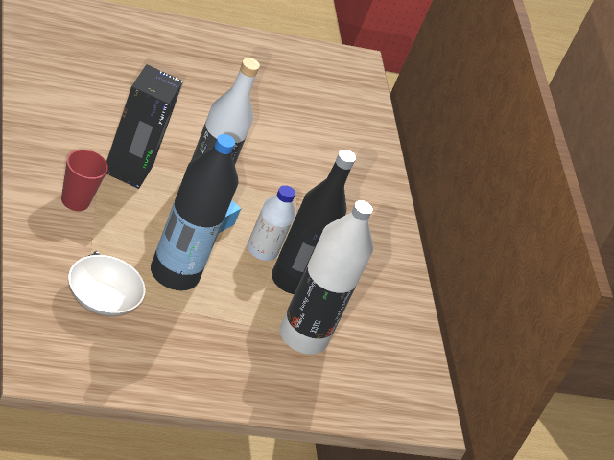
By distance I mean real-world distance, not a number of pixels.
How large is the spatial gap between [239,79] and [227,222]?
0.271 m

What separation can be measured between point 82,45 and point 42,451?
33.82 inches

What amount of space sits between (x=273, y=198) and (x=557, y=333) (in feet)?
1.839

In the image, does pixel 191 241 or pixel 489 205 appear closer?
pixel 191 241

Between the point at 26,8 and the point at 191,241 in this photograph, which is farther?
the point at 26,8

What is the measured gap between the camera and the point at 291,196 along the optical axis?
10.741ft

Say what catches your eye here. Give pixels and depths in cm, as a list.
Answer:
- cup (82, 178): 322.9 cm

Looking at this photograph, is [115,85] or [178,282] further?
[115,85]

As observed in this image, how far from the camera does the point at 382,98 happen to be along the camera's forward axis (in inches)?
149.44

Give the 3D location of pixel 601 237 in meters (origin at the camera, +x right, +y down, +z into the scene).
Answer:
(0.641, 0.016, 4.160)

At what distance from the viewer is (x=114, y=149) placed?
334.3 cm

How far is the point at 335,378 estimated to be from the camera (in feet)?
10.518

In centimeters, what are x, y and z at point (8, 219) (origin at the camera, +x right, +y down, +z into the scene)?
(-50.6, -1.7, 322.7)

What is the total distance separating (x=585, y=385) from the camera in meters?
4.491

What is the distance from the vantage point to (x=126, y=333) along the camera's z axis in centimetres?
312.7

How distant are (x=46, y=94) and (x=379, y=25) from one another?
1.746 meters

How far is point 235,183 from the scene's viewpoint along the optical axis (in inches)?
122.24

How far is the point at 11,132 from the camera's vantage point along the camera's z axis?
3384mm
